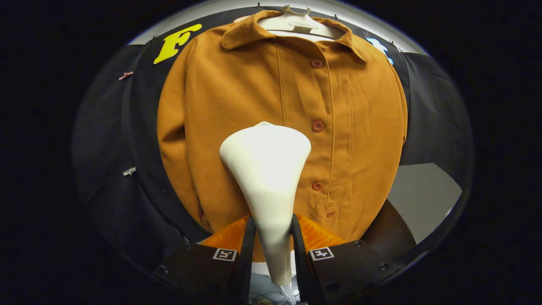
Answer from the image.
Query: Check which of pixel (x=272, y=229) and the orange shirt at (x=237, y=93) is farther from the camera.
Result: orange shirt at (x=237, y=93)
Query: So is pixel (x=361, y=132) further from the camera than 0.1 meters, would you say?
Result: Yes.
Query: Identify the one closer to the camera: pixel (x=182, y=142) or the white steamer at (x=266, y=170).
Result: white steamer at (x=266, y=170)
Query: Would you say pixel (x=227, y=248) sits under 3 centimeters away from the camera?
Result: No.
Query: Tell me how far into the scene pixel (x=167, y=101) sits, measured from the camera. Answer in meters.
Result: 0.130
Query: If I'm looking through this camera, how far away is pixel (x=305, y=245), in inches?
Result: 3.1
